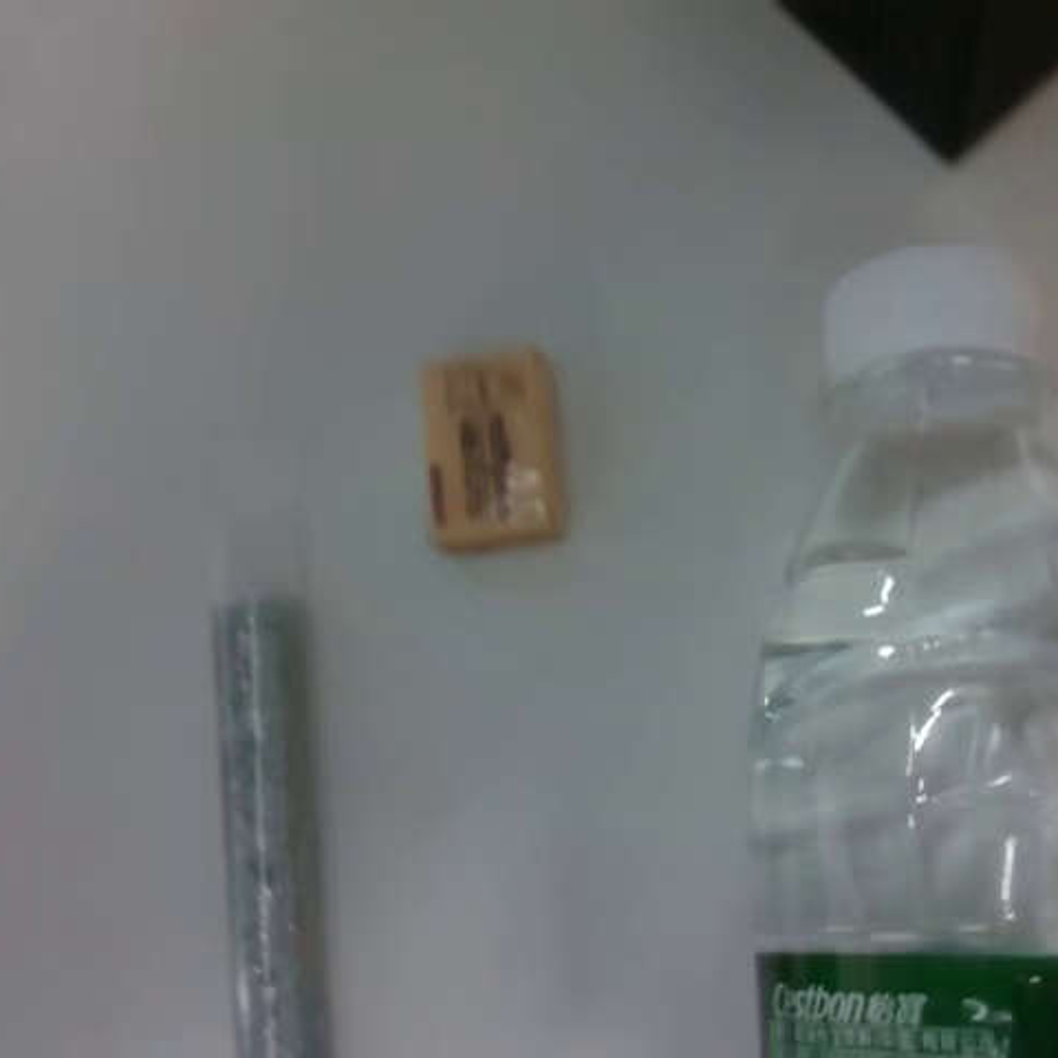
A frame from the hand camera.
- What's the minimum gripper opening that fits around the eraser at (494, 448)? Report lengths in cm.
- roughly 2.2 cm
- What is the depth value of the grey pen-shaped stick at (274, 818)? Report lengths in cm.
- roughly 21.8 cm
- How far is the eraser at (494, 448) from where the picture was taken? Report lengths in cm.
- roughly 22.3 cm
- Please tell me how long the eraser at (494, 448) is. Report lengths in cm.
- roughly 3.3 cm
